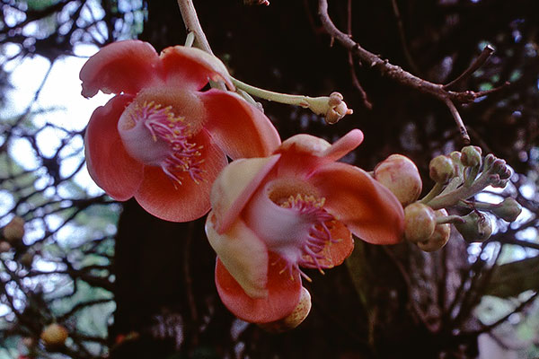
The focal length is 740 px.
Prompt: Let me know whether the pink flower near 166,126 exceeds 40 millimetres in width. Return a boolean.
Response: true

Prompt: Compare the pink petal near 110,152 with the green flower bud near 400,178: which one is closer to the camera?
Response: the green flower bud

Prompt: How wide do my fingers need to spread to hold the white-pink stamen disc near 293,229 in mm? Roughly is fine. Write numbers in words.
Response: thirty-three millimetres

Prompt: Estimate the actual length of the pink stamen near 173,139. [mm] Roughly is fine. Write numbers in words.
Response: forty-three millimetres

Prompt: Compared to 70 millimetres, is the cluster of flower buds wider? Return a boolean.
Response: false

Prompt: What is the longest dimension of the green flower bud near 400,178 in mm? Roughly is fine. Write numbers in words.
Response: twenty millimetres

